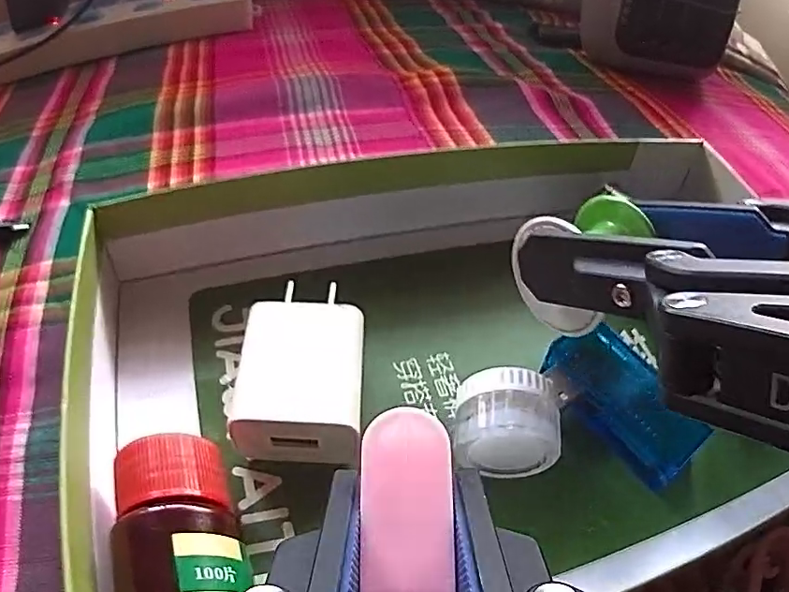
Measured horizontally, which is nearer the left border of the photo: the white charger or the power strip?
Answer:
The power strip.
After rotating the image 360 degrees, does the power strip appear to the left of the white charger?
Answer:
Yes.
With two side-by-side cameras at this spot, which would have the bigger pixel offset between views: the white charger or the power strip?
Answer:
The white charger.
